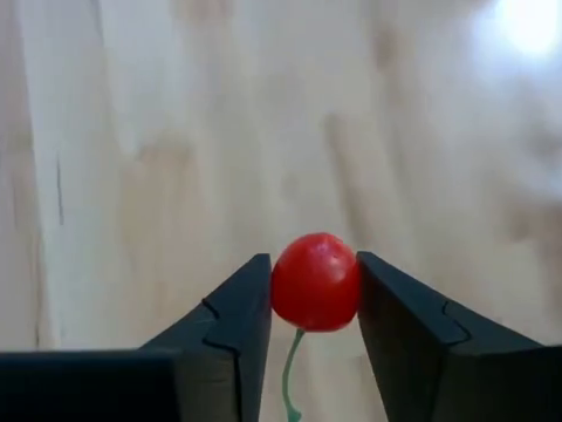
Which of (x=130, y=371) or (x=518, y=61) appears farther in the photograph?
(x=518, y=61)

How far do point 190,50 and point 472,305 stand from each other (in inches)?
9.67

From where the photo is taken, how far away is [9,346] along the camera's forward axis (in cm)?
19.6

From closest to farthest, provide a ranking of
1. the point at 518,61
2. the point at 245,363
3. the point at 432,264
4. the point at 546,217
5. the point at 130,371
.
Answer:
the point at 130,371 < the point at 245,363 < the point at 432,264 < the point at 546,217 < the point at 518,61

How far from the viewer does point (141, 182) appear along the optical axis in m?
0.223

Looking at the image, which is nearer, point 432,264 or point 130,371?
point 130,371

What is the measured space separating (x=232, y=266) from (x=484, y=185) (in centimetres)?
18.3

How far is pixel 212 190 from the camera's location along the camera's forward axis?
0.230m

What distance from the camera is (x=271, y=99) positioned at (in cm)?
24.8

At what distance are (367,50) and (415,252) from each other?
0.474ft

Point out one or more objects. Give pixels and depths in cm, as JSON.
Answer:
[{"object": "small round fruit", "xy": [316, 281], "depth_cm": 9.3}]

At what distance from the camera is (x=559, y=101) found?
292 millimetres

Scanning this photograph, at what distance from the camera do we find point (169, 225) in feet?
0.727

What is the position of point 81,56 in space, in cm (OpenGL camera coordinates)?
(-12.1, 9.4, -23.1)

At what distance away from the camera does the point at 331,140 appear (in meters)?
0.251

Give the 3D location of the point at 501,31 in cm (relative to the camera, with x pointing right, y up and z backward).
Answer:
(17.4, 14.2, -29.5)

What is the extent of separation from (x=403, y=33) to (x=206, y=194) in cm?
18.7

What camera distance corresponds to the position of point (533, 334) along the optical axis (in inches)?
9.83
